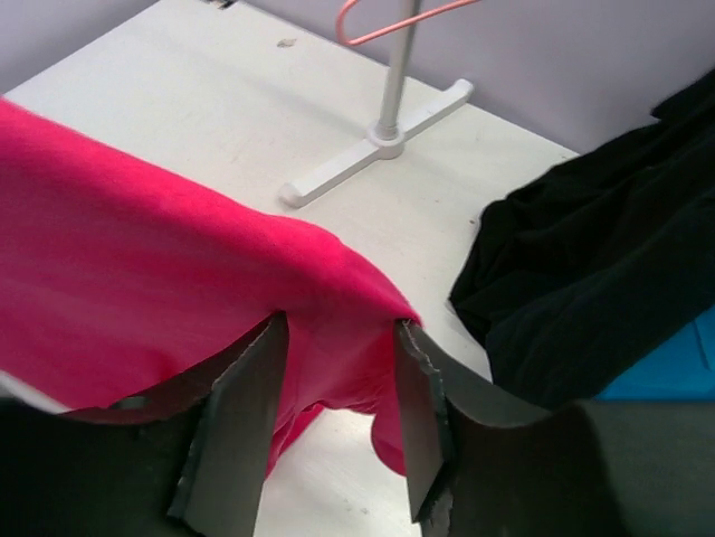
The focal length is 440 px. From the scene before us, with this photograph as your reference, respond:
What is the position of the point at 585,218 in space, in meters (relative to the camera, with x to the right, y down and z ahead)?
(0.196, -0.048, 0.373)

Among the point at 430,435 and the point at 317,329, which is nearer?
the point at 430,435

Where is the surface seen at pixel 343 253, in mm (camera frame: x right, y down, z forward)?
(-5, -7, 141)

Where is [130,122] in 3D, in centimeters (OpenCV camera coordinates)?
(-34.5, -23.0, 65.6)

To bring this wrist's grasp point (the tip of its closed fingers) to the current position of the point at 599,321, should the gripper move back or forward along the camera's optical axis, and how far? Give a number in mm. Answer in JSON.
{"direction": "forward", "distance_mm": 93}

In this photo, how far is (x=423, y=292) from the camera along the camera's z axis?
1.769 feet

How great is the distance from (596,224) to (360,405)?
10.71 inches

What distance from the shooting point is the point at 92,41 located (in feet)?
2.529

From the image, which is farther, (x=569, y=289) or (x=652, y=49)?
(x=652, y=49)

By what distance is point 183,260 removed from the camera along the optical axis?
0.432 feet

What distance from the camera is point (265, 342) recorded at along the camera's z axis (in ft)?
0.396

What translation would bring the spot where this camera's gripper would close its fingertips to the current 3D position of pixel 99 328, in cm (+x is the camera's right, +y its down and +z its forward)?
(-9.5, 0.4, 2.2)

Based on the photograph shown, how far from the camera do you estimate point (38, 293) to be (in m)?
0.156

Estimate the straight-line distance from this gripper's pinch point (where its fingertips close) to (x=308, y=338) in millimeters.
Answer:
14

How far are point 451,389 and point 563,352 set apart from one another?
0.207m

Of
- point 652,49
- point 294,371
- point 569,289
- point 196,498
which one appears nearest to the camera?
point 196,498

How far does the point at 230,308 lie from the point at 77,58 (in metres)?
0.805

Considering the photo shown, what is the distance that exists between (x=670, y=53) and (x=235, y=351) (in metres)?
0.655

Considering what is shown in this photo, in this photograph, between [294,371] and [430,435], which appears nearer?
[430,435]

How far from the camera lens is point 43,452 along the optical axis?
41mm

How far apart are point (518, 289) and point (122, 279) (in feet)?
1.280

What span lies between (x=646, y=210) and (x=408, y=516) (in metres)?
0.336

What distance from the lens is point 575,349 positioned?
25.1cm

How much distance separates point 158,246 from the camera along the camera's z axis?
128mm

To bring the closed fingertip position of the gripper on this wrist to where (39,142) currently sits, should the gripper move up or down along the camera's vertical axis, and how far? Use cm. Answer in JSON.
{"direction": "up", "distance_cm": 5.1}

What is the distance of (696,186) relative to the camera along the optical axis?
257mm

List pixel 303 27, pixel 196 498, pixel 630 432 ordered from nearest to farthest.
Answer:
pixel 630 432 < pixel 196 498 < pixel 303 27
